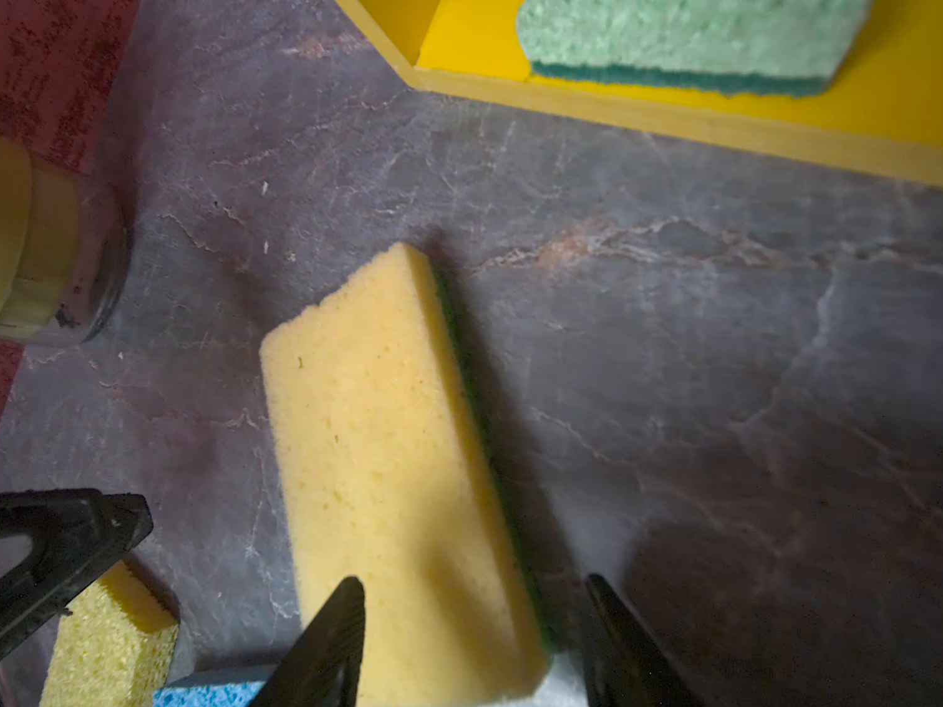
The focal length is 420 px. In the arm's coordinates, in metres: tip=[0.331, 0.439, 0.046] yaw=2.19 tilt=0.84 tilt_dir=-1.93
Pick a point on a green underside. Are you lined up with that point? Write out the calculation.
Green underside: pixel (731, 84)
Where the gripper would land if it went straight down: (478, 592)
Gap right in the image ~ 0.063 m
Gap up in the image ~ 0.106 m
Image right, in the arm's axes = (cos(yaw), sin(yaw)) = (cos(2.19), sin(2.19)) = (-0.580, 0.814)
Image up, in the arm's axes = (-sin(yaw), cos(yaw)) = (-0.814, -0.580)
Move = gap right * image right + gap up * image up = 0.063 * (-0.580, 0.814) + 0.106 * (-0.814, -0.580) = (-0.123, -0.010) m
Goal = tip + move = (0.331, 0.439) + (-0.123, -0.010) = (0.208, 0.429) m
Length of the move = sqrt((-0.123)**2 + (-0.010)**2) = 0.123 m
Lined up (within 0.02 m)? 0.123 >= 0.02, so no
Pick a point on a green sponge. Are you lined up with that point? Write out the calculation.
Green sponge: pixel (711, 45)
Where the gripper would land if it went straight down: (478, 592)
Gap right in the image ~ 0.060 m
Gap up in the image ~ 0.106 m
Image right, in the arm's axes = (cos(yaw), sin(yaw)) = (cos(2.19), sin(2.19)) = (-0.580, 0.814)
Image up, in the arm's axes = (-sin(yaw), cos(yaw)) = (-0.814, -0.580)
Move = gap right * image right + gap up * image up = 0.060 * (-0.580, 0.814) + 0.106 * (-0.814, -0.580) = (-0.121, -0.013) m
Goal = tip + move = (0.331, 0.439) + (-0.121, -0.013) = (0.210, 0.426) m
Length of the move = sqrt((-0.121)**2 + (-0.013)**2) = 0.122 m
Lined up (within 0.02 m)? 0.122 >= 0.02, so no
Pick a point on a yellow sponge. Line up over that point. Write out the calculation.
Yellow sponge: pixel (386, 479)
Where the gripper would land if it went straight down: (478, 592)
Gap right in the image ~ -0.029 m
Gap up in the image ~ 0.024 m
Image right, in the arm's axes = (cos(yaw), sin(yaw)) = (cos(2.19), sin(2.19)) = (-0.580, 0.814)
Image up, in the arm's axes = (-sin(yaw), cos(yaw)) = (-0.814, -0.580)
Move = gap right * image right + gap up * image up = -0.029 * (-0.580, 0.814) + 0.024 * (-0.814, -0.580) = (-0.003, -0.038) m
Goal = tip + move = (0.331, 0.439) + (-0.003, -0.038) = (0.328, 0.401) m
Length of the move = sqrt((-0.003)**2 + (-0.038)**2) = 0.038 m
Lined up to begin with (within 0.02 m)? 0.038 >= 0.02, so no
